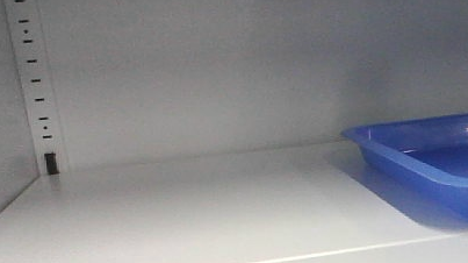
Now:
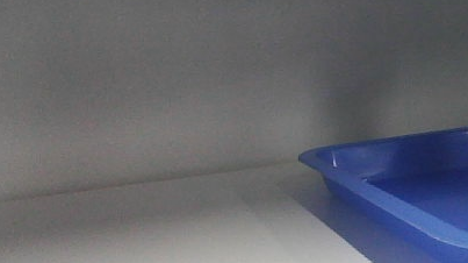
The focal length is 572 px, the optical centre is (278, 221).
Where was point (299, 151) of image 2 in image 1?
[342, 129]
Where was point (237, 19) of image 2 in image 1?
[294, 19]
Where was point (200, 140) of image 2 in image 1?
[260, 121]
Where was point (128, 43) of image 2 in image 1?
[204, 40]
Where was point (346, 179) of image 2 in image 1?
[377, 147]
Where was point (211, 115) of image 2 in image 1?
[270, 100]
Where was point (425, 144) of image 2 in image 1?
[449, 124]
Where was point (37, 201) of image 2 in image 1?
[130, 168]
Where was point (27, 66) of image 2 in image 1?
[125, 59]
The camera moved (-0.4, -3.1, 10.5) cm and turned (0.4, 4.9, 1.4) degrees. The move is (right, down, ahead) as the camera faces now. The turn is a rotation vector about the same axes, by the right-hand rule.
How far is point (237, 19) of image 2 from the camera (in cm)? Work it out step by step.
Match in image 1: (294, 19)
Lens distortion: small
With the camera's turn undone = (294, 19) rotated by (-0.4, -4.9, -1.4) degrees = (240, 23)
Parallax in y = 23 − 19 = 4 px, too small to triangulate
Depth by eye ≈ 53.2 cm
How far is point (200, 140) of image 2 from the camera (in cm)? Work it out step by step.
Match in image 1: (260, 121)
Lens distortion: small
With the camera's turn undone = (260, 121) rotated by (-0.4, -4.9, -1.4) degrees = (208, 126)
Parallax in y = 126 − 140 = -14 px
Pixels from centre = 126 − 221 = -95 px
Depth = (focal length × move down − pixels from centre × move ahead) ÷ parallax = (572 × (-3.1) − (-95) × 10.5) ÷ (-14) = (-1773.2 − (-997.5)) ÷ (-14) = -775.7 ÷ (-14) = 55.4 cm
